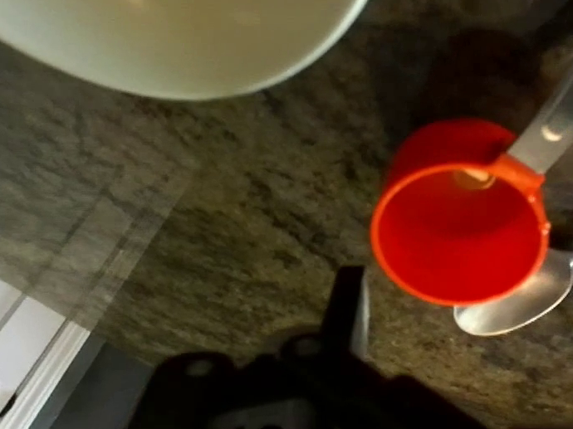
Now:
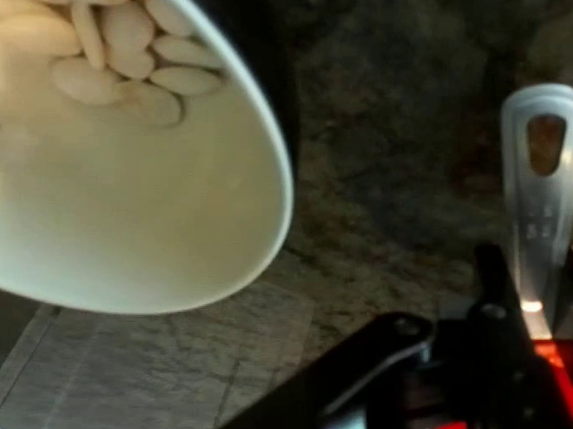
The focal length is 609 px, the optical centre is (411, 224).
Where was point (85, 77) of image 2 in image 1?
out of view
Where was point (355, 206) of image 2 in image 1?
[354, 62]
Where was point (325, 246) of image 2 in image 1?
[301, 94]
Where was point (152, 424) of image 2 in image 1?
[11, 224]
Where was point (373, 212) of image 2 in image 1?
[371, 77]
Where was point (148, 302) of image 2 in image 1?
[112, 68]
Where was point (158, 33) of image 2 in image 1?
out of view
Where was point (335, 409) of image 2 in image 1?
on the gripper
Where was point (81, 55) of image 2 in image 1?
out of view
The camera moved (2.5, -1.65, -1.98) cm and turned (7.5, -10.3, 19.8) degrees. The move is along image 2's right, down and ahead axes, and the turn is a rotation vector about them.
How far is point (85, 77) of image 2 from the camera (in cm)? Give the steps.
Same point in image 1: out of view, so can't triangulate
Estimated depth ~ 16.6 cm
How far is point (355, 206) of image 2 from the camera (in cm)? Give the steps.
Same point in image 1: (354, 62)
Lens distortion: small
Corrected for the turn = (354, 62) rotated by (-7.5, 10.3, -19.8) degrees = (425, 154)
Parallax in x = 425 - 355 = 70 px
Pixels from centre = 425 - 411 = 14 px
Depth = (focal length * move right - pixels from centre * move ahead) / parallax = (609 * 2.5 - 14 * (-1.98)) / 70 = (1522.5 - (-27.72)) / 70 = 1550.22 / 70 = 22.1 cm
